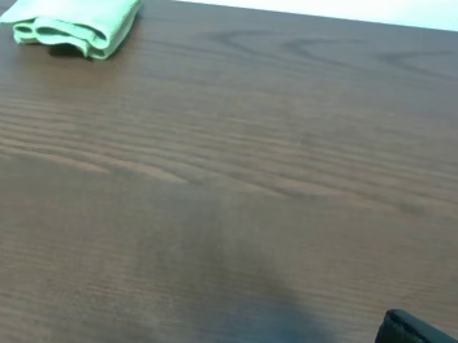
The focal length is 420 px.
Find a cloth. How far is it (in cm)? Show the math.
Location: (78, 16)
Opposite edges: (15, 4), (131, 28)
Span in pixels = √((131 − 15)² + (28 − 4)²) = 118 px
Real span ≈ 12.9 cm
Distance = focal length × real span ÷ span in pixels = 420 × 12.9 ÷ 118 = 45.9 cm
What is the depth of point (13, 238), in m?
0.280
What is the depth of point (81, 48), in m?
0.430
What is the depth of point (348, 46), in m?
0.503
